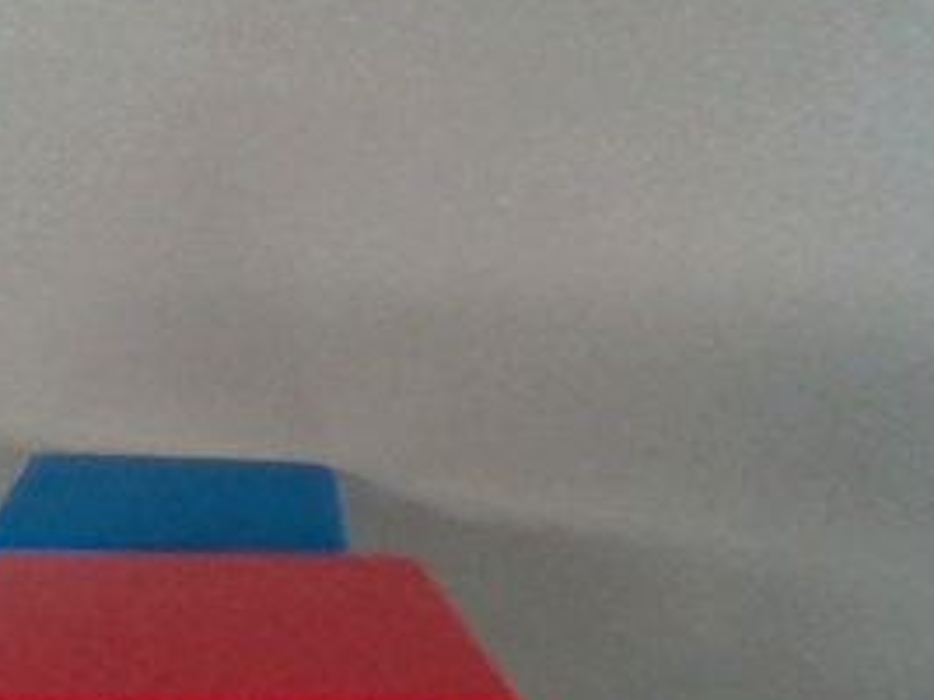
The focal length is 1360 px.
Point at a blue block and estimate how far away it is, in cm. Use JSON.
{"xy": [173, 505], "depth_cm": 19.1}
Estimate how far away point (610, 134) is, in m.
0.21
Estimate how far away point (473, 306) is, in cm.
21.3
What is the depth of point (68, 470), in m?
0.21
